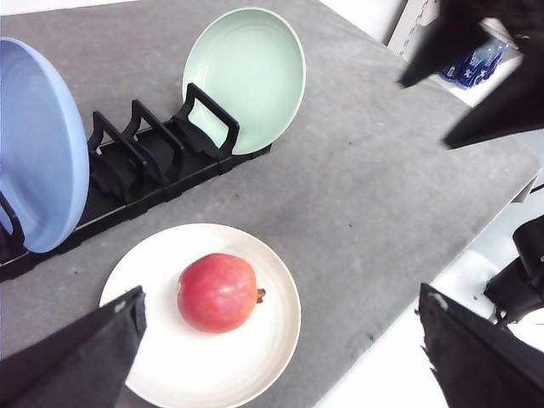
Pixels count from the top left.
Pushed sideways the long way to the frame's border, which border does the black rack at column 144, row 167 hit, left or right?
right
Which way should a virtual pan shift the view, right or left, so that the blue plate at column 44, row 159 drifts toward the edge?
right
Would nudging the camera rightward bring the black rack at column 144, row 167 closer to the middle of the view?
no
